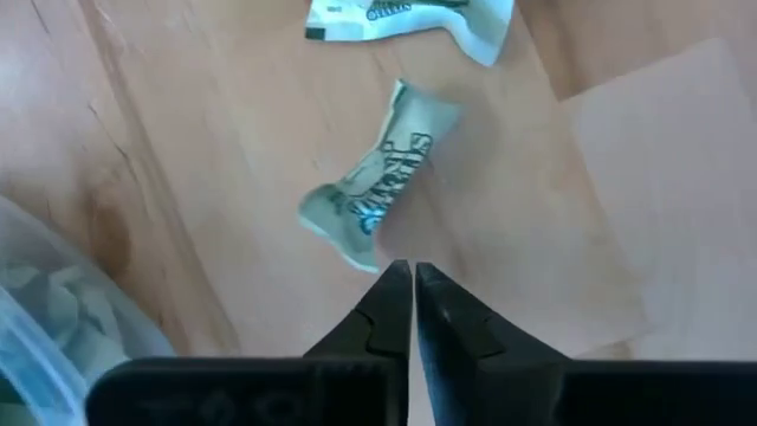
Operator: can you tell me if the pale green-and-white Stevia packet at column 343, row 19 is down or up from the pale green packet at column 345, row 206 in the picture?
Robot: up
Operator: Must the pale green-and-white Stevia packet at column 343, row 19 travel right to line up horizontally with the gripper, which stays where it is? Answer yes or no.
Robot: yes
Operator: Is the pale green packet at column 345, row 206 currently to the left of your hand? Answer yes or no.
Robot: yes
